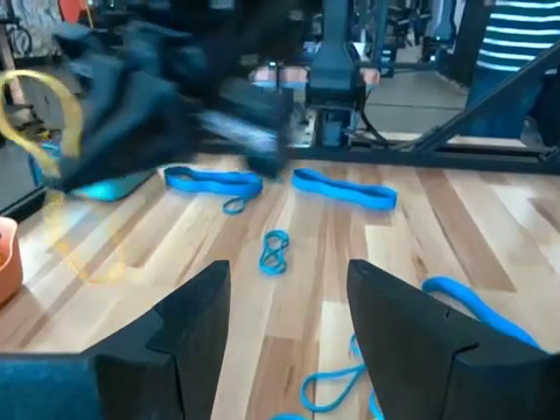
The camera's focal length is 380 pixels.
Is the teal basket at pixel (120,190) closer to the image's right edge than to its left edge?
No

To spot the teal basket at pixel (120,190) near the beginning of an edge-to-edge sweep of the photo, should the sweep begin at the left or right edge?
Left

